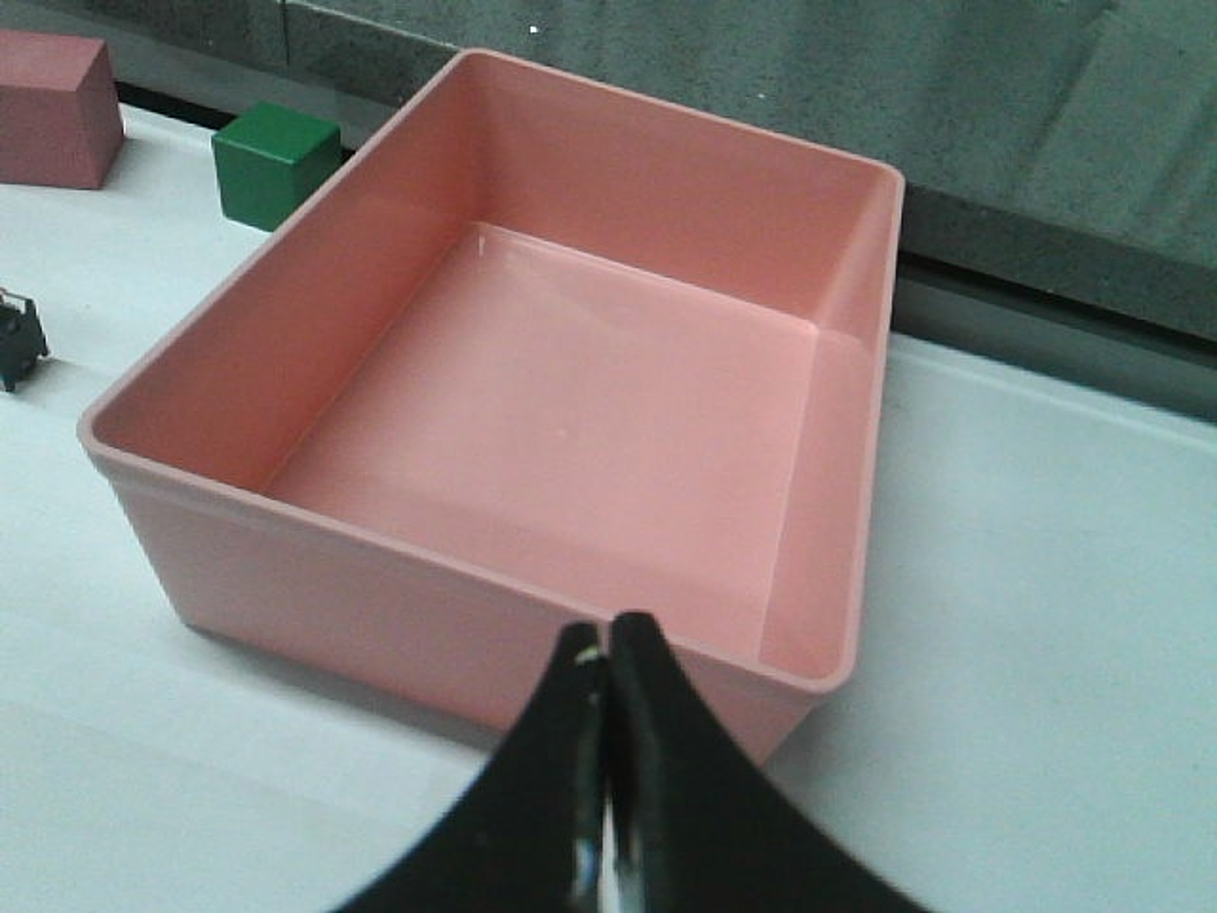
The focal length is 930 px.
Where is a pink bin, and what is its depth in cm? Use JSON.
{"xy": [546, 375], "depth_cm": 47.4}
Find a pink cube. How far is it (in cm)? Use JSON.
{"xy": [61, 124], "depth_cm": 49.4}
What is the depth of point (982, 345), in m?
0.552
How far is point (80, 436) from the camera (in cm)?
27.5
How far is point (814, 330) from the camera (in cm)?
53.9
